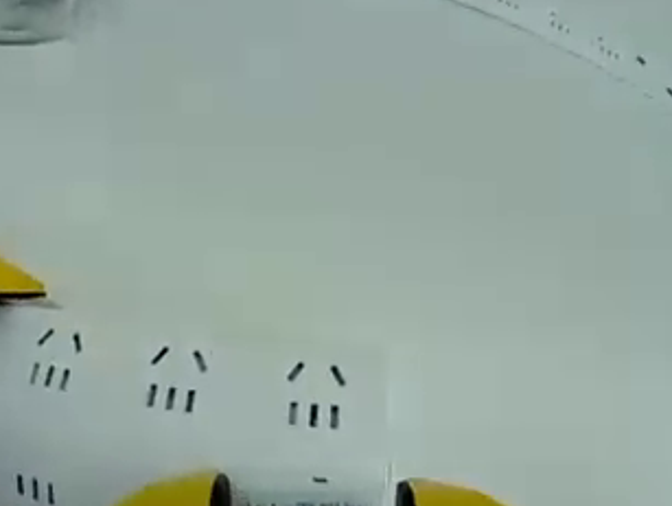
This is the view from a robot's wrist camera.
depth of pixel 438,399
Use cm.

Its depth is about 16.6 cm.

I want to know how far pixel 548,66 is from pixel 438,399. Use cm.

~21.6 cm

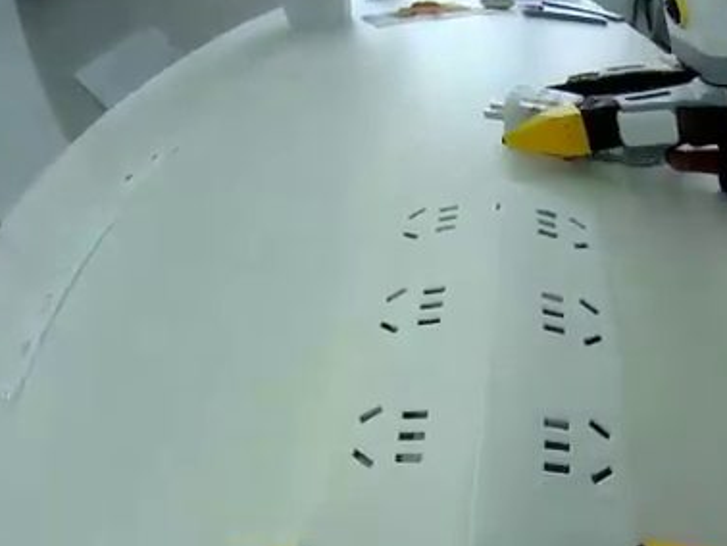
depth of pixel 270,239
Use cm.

Its depth is about 22.4 cm.

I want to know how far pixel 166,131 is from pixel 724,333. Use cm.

~56.4 cm

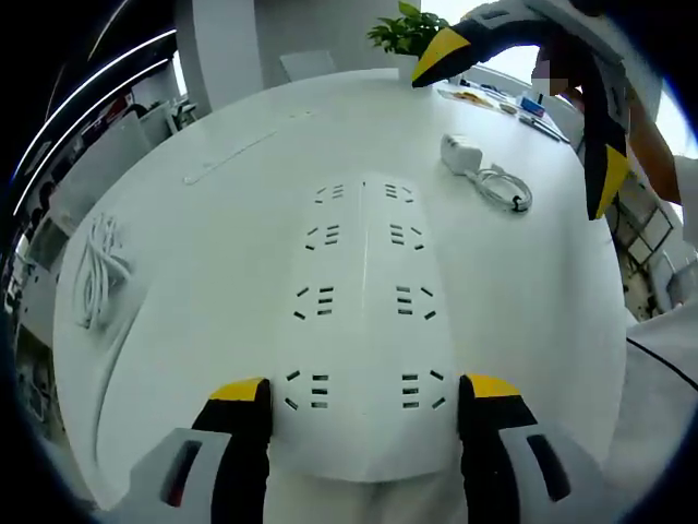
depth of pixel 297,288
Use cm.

Its depth is about 11.8 cm.

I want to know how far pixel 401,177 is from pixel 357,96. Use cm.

~42.2 cm

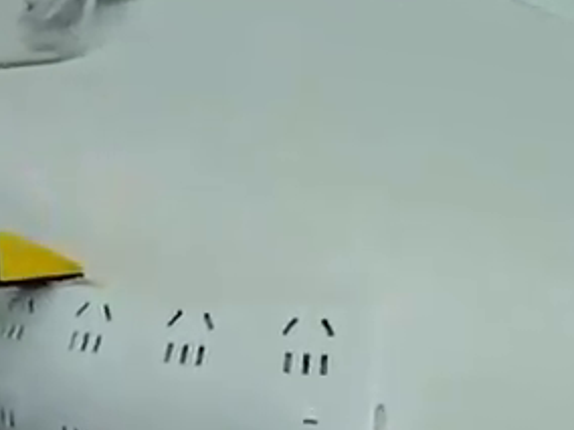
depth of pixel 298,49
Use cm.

Its depth is about 23.3 cm.

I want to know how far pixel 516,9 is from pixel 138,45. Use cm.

~25.1 cm

